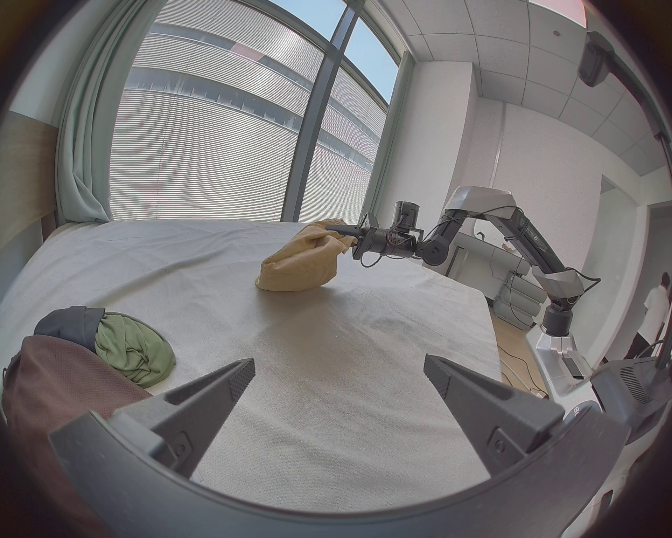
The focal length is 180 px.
* **point (317,317)-point (264,336) closer to camera:** point (264,336)
* **line length point (271,405) to point (317,317):** 21.7 cm
* **point (271,405) camera depth:** 19.3 cm
* **point (384,134) depth (from camera):** 177.6 cm
* **point (457,154) observed depth:** 154.0 cm
* **point (334,185) depth:** 171.0 cm
* **point (273,117) distance to camera:** 104.7 cm
